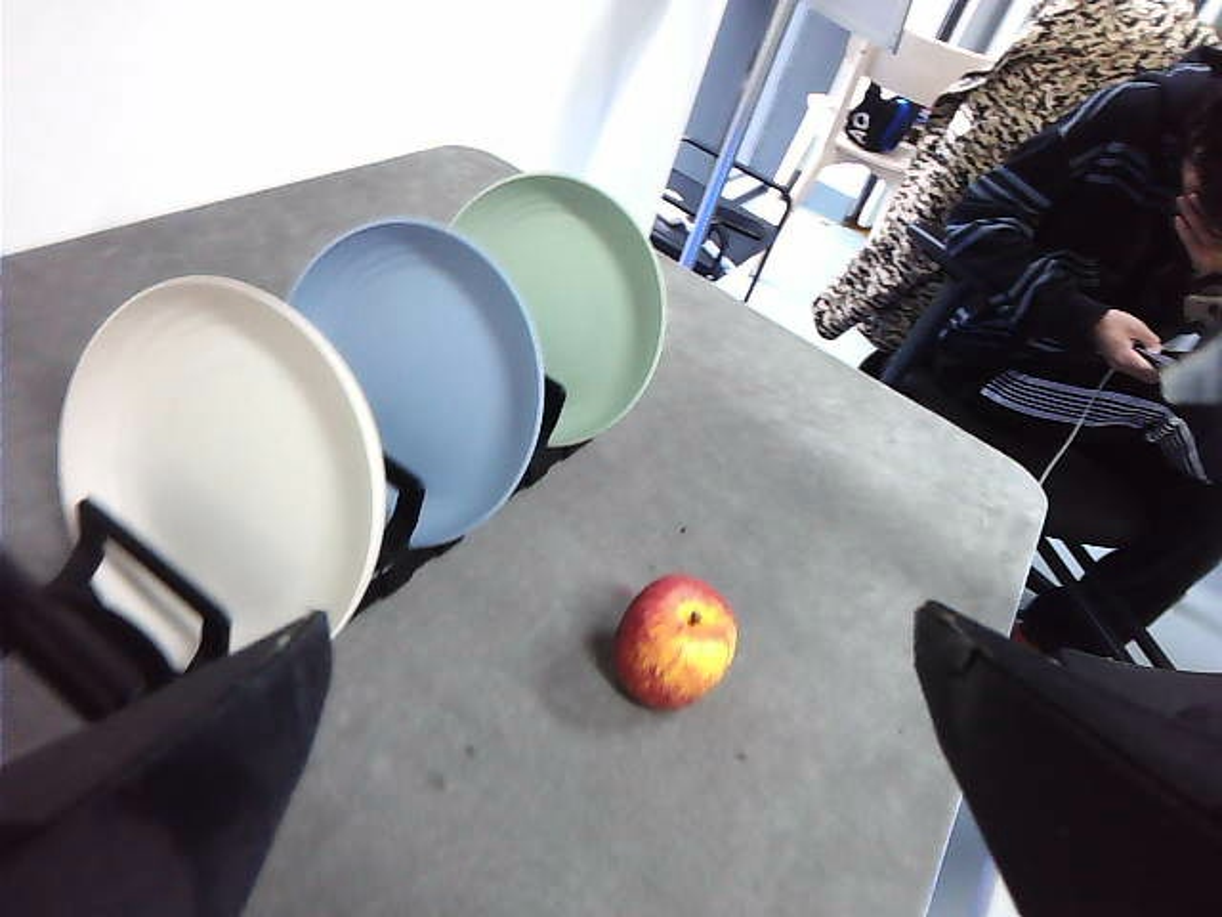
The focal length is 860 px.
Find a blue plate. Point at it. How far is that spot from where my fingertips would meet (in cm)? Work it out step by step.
Where the fingertips would meet: at (624, 635), depth ≈ 13.3 cm
Blue plate: at (426, 319), depth ≈ 55.1 cm
Forward = object depth - fingertip depth = 55.1 - 13.3 = 41.8 cm
Right of the fingertips ≈ -12.6 cm
Down from the fingertips ≈ -11.6 cm
Total distance = sqrt(forward^2 + right^2 + down^2) = sqrt(41.8^2 + (-12.6)^2 + (-11.6)^2) = 45.2 cm
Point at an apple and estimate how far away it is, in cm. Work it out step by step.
Pixel: (676, 635)
Opposite edges: (626, 690), (721, 595)
Apparent span = sqrt((721 - 626)^2 + (690 - 595)^2) = 134 px
Real span ≈ 8.2 cm
Distance from the camera = focal length * real span / apparent span = 860 * 8.2 / 134 = 52.6 cm
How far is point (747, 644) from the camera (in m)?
0.605
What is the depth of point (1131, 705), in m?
0.097
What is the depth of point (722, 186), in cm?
136.6
